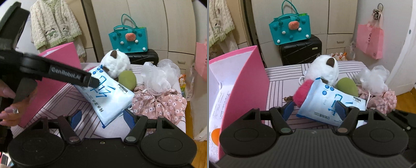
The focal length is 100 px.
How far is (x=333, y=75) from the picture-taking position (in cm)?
19.9

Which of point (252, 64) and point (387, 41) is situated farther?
point (387, 41)

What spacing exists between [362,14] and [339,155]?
1162 millimetres

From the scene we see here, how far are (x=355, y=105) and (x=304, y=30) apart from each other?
0.68m

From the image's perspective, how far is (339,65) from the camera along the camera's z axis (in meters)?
0.30

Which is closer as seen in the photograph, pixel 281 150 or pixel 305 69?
pixel 281 150

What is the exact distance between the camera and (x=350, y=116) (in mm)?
79

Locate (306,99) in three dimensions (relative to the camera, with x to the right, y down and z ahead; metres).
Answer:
(-0.010, 0.025, 0.156)

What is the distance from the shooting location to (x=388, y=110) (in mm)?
160

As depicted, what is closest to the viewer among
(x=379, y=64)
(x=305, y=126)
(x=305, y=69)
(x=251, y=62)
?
(x=251, y=62)

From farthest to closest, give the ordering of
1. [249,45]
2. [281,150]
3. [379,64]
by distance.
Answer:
[249,45] > [379,64] > [281,150]

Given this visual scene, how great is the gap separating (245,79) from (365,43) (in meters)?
0.94

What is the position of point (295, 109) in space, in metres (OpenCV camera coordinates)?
(-0.035, 0.054, 0.196)

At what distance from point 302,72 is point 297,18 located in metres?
0.52

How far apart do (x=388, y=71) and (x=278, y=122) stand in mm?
233

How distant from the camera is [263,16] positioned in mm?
605

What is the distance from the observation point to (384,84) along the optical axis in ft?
0.56

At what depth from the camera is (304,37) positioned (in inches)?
27.56

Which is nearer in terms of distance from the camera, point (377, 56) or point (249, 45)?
point (377, 56)

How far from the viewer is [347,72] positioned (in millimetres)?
277

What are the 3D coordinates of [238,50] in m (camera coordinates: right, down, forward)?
(-0.167, -0.073, 0.162)

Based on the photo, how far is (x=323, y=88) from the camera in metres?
0.16

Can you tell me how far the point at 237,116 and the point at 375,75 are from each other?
25.6 cm
